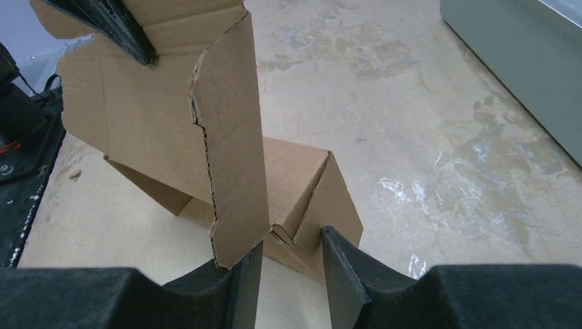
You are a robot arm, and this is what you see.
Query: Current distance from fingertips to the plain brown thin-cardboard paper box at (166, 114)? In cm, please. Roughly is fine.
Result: about 9 centimetres
